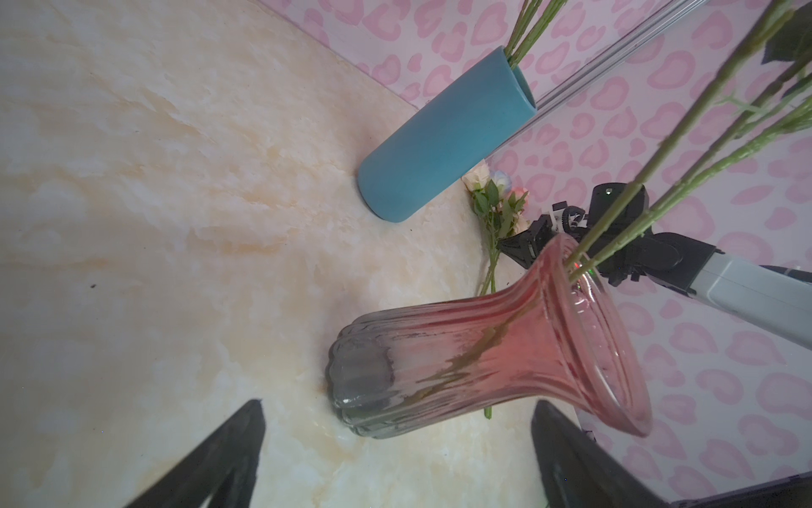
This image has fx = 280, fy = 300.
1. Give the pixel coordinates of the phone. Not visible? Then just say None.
None
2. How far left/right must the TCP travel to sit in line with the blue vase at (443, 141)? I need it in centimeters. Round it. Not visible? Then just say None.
6cm to the right
